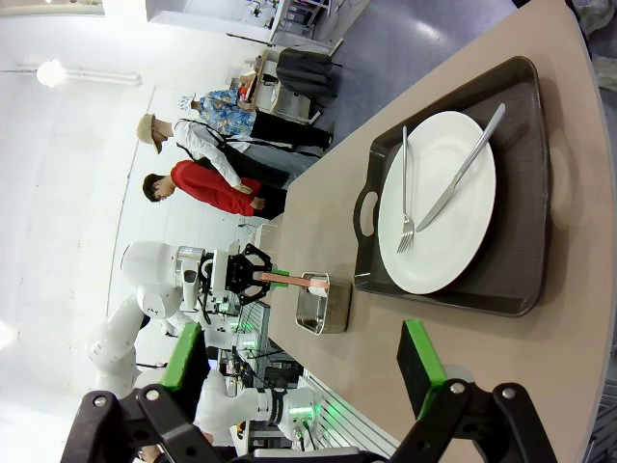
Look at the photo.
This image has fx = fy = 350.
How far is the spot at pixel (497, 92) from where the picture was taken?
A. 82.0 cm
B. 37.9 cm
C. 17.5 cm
B. 37.9 cm
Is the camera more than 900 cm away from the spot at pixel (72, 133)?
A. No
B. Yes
A. No
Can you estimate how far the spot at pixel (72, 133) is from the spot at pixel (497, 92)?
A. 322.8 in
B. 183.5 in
B. 183.5 in
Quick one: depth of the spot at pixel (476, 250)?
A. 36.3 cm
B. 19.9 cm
A. 36.3 cm
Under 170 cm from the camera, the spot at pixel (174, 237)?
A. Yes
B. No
B. No
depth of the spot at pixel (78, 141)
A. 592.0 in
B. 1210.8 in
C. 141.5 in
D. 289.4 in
C. 141.5 in
